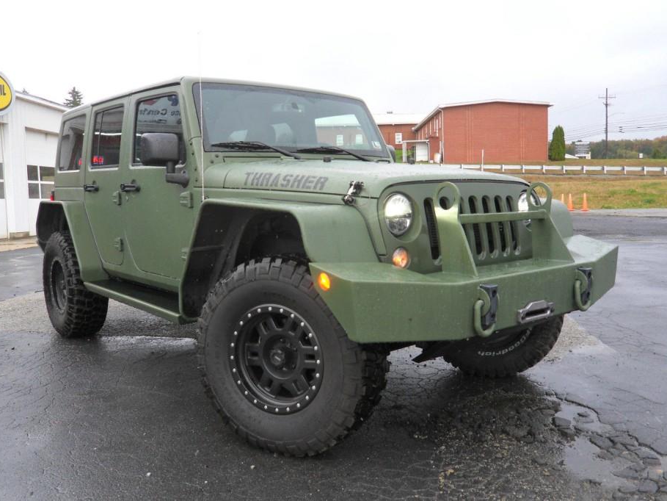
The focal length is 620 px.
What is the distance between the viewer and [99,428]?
137 inches

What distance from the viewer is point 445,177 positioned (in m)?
3.20

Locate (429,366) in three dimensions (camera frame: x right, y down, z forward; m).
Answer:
(0.71, 0.86, 4.61)

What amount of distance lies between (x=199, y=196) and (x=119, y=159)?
3.83 ft

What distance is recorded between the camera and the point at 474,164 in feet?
148

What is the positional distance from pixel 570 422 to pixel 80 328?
4.04 metres

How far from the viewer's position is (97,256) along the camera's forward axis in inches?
196

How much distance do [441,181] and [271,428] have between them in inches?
59.0

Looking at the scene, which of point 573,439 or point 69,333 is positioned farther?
point 69,333

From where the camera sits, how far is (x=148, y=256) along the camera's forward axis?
428cm

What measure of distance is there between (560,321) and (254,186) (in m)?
2.11

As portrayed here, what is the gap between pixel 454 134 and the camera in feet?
169

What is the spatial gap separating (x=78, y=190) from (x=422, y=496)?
12.7 ft

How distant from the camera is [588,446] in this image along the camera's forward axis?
3.14 meters

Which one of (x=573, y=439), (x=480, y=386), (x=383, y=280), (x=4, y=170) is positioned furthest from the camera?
(x=4, y=170)

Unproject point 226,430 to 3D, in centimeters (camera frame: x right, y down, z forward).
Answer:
(-59, 99, 340)

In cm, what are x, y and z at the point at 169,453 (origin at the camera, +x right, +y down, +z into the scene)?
(-83, 103, 314)

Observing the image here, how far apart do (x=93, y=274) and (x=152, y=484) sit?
2.61 m

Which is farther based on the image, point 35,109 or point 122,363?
point 35,109

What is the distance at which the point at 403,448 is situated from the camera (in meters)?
3.15

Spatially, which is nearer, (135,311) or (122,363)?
(122,363)

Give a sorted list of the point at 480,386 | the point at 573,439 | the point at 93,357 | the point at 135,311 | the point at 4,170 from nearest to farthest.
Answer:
the point at 573,439, the point at 480,386, the point at 93,357, the point at 135,311, the point at 4,170

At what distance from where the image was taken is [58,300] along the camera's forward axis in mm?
5687
